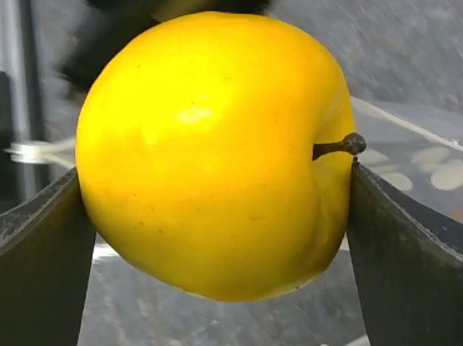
the yellow fruit at [204, 120] width, estimated - 72 mm.
depth reading for the yellow fruit at [204, 120] - 107 mm.
